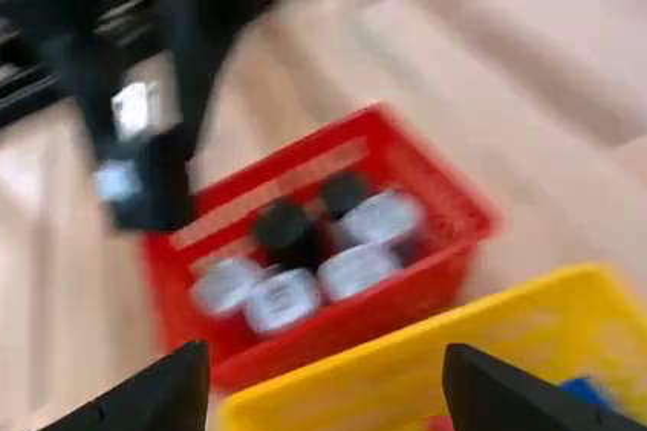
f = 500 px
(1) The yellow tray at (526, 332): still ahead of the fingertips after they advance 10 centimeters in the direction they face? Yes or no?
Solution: no
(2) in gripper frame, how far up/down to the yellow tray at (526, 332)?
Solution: down by 3.2 centimeters
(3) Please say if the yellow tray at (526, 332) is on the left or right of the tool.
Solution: right
